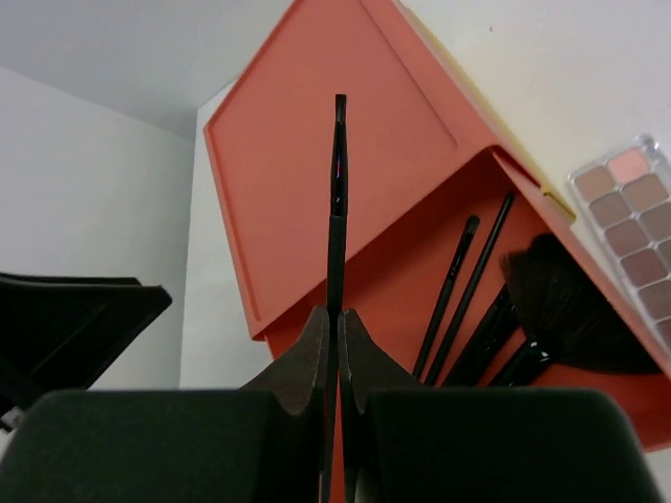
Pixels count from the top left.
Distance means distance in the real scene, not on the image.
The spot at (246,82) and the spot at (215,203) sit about 32.9 centimeters from each other.
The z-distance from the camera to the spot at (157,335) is 71.3 centimeters.
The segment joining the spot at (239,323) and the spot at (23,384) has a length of 34.7 centimeters.
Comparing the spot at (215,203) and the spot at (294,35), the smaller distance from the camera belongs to the spot at (294,35).
